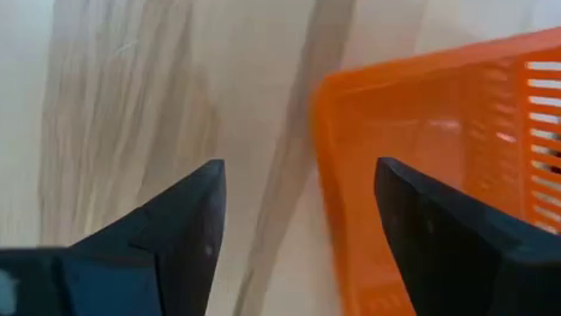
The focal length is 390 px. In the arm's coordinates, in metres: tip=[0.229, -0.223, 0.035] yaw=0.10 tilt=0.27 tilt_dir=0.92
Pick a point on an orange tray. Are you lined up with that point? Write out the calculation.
Orange tray: pixel (511, 115)
Where the gripper would land: (273, 139)
Offset right in the image: about 0.105 m
Offset up in the image: about 0.007 m
Image right, in the arm's axes = (cos(yaw), sin(yaw)) = (cos(0.10), sin(0.10)) = (0.995, 0.100)
Image up, in the arm's axes = (-sin(yaw), cos(yaw)) = (-0.100, 0.995)
Move = offset right * image right + offset up * image up = 0.105 * (0.995, 0.100) + 0.007 * (-0.100, 0.995) = (0.104, 0.017) m
New position = tip + move = (0.229, -0.223) + (0.104, 0.017) = (0.333, -0.206) m
Length of the move = sqrt(0.104^2 + 0.017^2) = 0.105 m
Lined up (within 0.02 m)? 0.105 >= 0.02, so no
